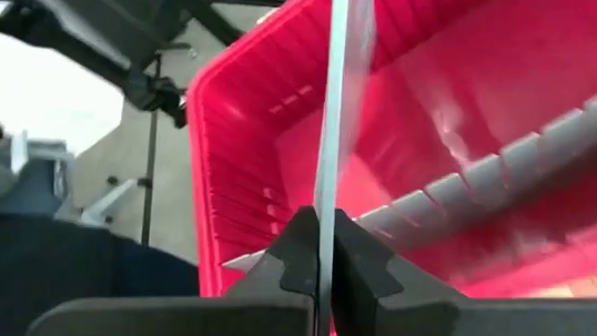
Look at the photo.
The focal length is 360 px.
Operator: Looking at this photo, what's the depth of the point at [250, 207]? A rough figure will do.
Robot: 52 centimeters.
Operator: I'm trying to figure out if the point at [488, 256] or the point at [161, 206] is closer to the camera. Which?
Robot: The point at [488, 256].
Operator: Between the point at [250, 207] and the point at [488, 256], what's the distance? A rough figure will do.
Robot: 31 centimeters.
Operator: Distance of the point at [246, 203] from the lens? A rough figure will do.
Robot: 52 centimeters.
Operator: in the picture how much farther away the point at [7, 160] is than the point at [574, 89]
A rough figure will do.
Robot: 137 centimeters.
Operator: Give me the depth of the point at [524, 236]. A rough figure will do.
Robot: 41 centimeters.
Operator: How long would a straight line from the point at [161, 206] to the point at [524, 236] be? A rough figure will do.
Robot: 197 centimeters.
